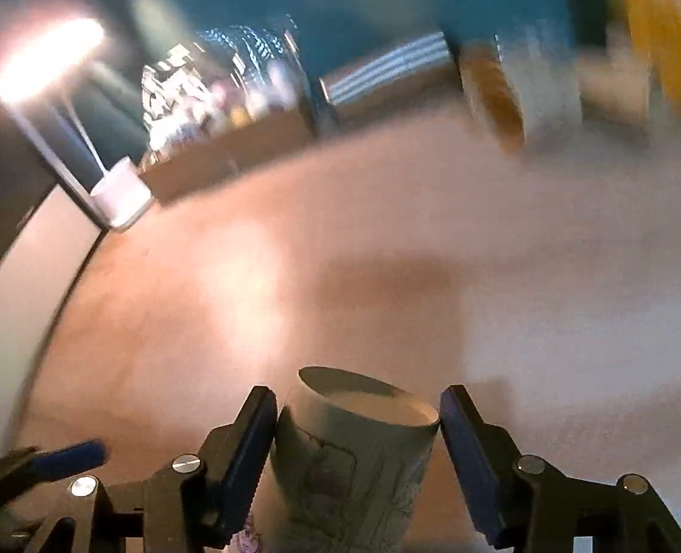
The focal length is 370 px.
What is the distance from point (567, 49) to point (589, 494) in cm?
53.8

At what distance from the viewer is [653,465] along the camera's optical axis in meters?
0.117

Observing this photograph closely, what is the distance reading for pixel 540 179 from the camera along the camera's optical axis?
0.884 ft

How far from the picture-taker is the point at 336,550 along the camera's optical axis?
84 millimetres

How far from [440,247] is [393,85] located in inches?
8.98

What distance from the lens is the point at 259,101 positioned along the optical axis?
42.3 cm

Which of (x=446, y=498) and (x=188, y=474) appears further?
(x=446, y=498)

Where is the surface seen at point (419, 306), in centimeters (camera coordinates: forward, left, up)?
(23.6, -5.1, -1.9)

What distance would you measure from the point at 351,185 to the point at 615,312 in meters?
0.256

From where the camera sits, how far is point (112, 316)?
1.217ft

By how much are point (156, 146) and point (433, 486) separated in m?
0.466

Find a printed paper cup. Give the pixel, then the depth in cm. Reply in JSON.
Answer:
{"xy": [342, 498], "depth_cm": 8.7}

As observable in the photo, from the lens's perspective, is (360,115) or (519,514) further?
(360,115)

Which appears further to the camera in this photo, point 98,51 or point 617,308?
point 98,51

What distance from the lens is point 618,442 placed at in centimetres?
13.4

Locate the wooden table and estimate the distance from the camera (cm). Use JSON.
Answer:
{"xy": [544, 293], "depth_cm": 20.6}

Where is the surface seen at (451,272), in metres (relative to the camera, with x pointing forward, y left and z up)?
(0.244, -0.075, 0.003)

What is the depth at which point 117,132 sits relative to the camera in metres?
0.490

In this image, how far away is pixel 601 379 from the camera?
0.159m
